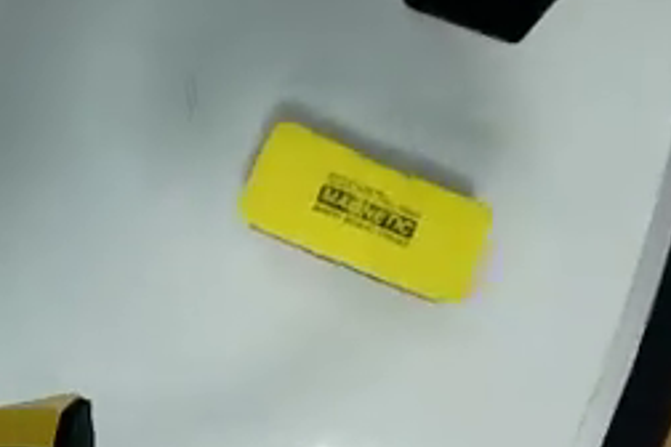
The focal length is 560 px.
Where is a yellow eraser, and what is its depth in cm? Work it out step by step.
Location: (366, 208)
Edge pixels: (250, 164), (482, 264)
Apparent size = sqrt((482 - 250)^2 + (264 - 164)^2) = 253 px
Physical size: about 11.3 cm
Depth = focal length * physical size / apparent size = 560 * 11.3 / 253 = 25.0 cm
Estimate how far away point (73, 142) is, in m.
0.255
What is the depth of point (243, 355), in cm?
25.3
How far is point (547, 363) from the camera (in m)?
0.275
